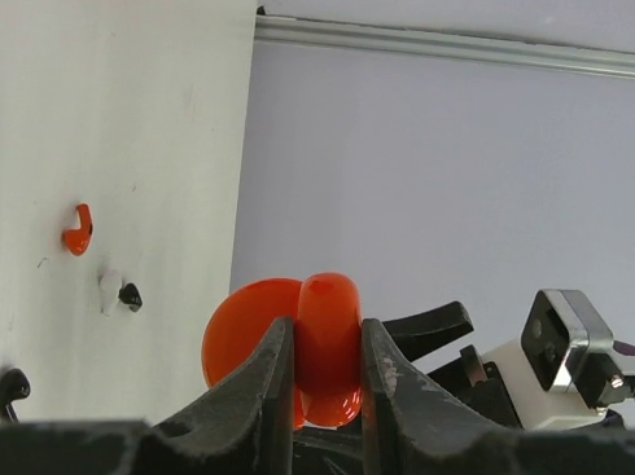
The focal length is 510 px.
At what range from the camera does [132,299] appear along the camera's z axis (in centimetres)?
38.4

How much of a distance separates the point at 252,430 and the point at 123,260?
1.110 feet

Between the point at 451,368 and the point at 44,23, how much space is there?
0.922 ft

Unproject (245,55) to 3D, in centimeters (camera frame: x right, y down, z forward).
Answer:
(-10.3, -26.2, 74.2)

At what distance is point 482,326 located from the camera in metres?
0.827

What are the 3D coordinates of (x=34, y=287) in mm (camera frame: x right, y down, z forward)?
(-149, 27, 268)

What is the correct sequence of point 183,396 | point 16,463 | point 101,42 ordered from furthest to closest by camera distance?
point 183,396, point 101,42, point 16,463

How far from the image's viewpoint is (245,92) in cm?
76.4

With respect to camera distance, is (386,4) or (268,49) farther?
(268,49)

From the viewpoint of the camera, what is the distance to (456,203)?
0.832m

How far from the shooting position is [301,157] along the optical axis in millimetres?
842

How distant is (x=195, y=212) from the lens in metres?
0.556

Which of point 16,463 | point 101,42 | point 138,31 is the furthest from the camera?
point 138,31

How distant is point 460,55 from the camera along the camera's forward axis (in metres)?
0.820

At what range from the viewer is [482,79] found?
2.736 ft

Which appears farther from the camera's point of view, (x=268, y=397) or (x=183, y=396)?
(x=183, y=396)

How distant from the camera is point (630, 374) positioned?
0.221 meters

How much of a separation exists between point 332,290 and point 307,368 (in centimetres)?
2.3

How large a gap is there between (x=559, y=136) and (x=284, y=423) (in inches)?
33.74

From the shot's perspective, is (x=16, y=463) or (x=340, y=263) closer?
(x=16, y=463)

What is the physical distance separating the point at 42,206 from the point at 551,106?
798 millimetres

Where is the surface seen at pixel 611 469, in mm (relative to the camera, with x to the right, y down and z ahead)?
(19, 15, 31)

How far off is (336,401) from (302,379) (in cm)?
1.1
